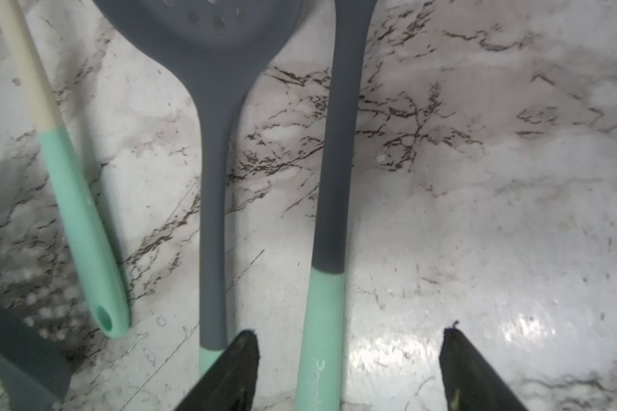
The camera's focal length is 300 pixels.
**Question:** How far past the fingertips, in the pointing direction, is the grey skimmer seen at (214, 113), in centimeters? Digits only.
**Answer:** 7.2

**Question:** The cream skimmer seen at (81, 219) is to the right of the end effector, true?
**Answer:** No.

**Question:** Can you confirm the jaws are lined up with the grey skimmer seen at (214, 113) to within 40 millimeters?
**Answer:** No.

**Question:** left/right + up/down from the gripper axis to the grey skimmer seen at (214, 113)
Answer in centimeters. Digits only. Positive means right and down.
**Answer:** -6.2, -5.1

